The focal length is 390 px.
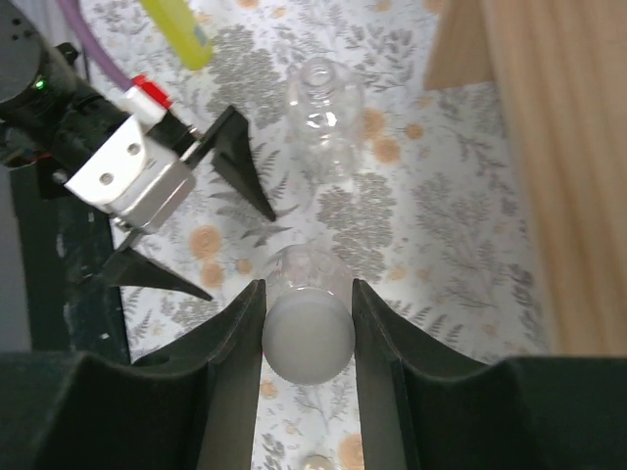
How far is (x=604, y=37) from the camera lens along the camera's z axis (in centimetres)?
22.0

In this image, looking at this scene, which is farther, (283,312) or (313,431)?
(313,431)

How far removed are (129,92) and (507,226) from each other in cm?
38.6

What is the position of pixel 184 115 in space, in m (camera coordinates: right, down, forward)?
(-0.164, -0.158, 0.486)

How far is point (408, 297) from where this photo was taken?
0.419 m

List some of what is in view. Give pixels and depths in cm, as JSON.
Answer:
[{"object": "white cap", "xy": [308, 337], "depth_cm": 13.3}]

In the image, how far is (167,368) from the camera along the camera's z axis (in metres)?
0.067

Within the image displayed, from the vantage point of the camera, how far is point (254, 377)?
112 mm

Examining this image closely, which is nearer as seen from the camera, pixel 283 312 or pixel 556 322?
pixel 283 312

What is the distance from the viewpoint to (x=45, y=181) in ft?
1.620

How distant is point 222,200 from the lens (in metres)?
0.462

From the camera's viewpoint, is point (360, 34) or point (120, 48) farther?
point (120, 48)

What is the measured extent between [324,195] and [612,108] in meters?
0.282

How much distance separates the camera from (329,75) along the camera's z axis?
291 mm

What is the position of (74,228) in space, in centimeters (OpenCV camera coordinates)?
(-30.3, -1.4, 48.3)

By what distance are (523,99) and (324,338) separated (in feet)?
0.614

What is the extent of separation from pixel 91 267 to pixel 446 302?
42.4cm

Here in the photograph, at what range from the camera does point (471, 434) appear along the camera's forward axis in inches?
1.73
